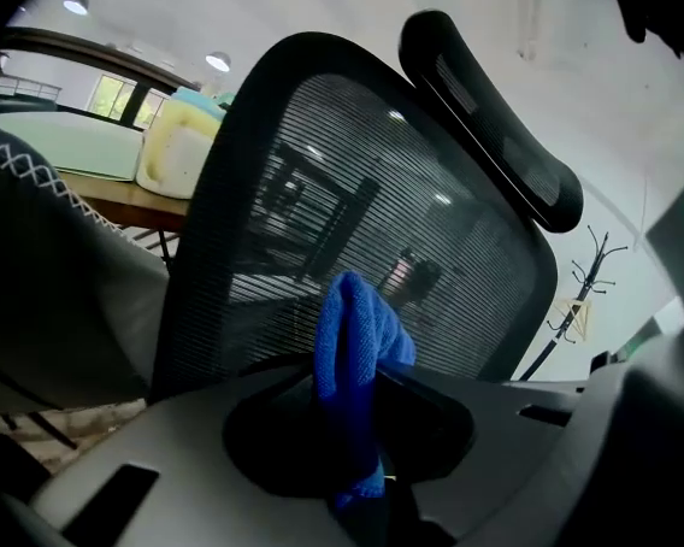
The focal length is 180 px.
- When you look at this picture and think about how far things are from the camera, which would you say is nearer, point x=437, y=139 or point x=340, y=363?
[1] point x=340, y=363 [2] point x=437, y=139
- [1]
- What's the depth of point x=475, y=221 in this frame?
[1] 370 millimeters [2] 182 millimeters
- [2]
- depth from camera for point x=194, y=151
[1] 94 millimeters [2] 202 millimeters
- [2]
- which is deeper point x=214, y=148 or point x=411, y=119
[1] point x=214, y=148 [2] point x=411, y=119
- [2]
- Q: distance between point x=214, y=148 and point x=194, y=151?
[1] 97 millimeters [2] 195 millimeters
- [2]
